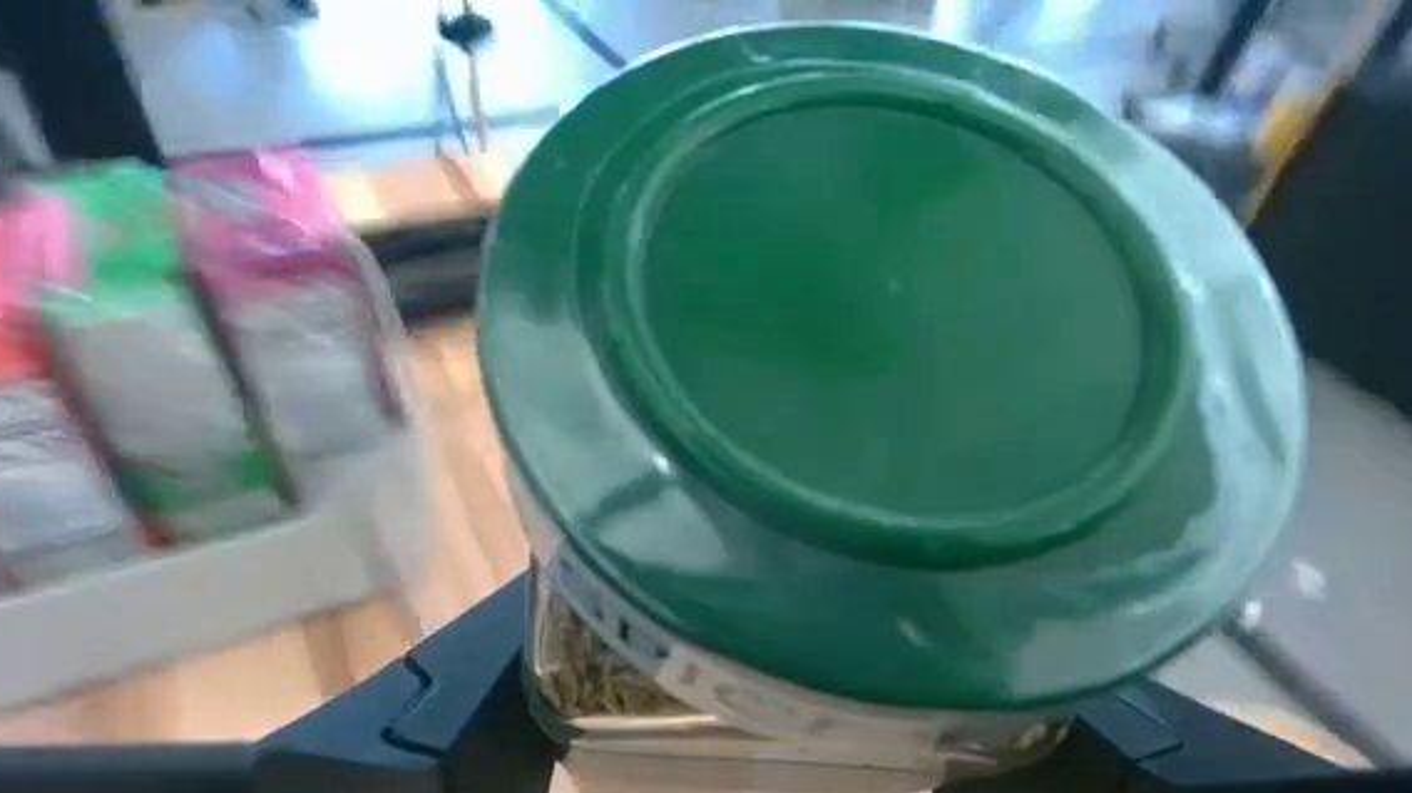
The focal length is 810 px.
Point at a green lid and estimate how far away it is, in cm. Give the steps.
Location: (881, 426)
Opposite edges: (501, 211), (1279, 528)
Span in the image = √((1279 - 501)² + (528 - 211)²) = 840 px
Actual span ≈ 5.9 cm
Distance from the camera = focal length × actual span / span in the image = 810 × 5.9 / 840 = 5.7 cm
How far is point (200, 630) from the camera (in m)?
0.276
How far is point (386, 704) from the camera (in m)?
0.066
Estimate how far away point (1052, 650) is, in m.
0.049
